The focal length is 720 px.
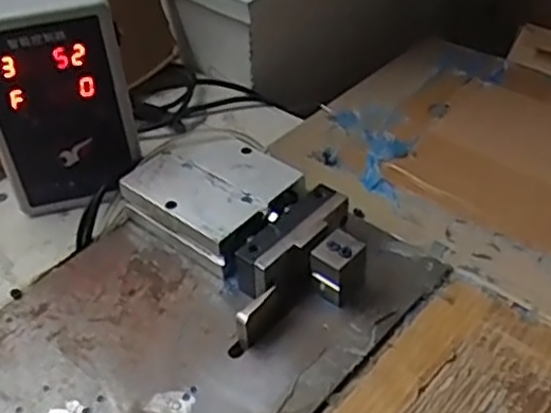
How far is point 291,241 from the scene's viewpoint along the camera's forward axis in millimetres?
498

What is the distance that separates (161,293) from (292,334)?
103 mm

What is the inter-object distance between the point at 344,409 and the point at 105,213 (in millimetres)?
265

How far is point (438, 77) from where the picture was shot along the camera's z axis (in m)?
0.74

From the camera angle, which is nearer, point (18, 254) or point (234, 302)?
point (234, 302)

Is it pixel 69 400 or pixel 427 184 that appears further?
pixel 427 184

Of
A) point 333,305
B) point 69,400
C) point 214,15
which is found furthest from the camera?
point 214,15

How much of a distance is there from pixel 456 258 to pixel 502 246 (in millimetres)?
40

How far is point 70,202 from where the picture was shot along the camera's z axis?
2.007ft

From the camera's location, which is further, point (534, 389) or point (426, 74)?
point (426, 74)

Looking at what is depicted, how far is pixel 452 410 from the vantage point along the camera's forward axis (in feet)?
1.46

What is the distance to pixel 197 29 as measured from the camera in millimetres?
734

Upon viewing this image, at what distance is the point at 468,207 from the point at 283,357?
0.714ft

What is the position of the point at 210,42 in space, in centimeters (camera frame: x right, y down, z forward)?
(-6.7, -16.7, 72.9)

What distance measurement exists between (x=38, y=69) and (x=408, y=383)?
0.34 metres

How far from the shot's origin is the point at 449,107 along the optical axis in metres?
0.70

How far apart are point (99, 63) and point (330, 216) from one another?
0.671 ft

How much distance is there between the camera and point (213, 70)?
753 millimetres

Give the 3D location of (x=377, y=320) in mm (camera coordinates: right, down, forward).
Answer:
(70, 79, 494)

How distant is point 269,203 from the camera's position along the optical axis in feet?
1.74

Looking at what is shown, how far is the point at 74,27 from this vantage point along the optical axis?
0.51 m

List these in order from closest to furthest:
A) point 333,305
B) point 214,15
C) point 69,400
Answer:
point 69,400 → point 333,305 → point 214,15

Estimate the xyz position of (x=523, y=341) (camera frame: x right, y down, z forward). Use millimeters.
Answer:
(167, 91, 485)
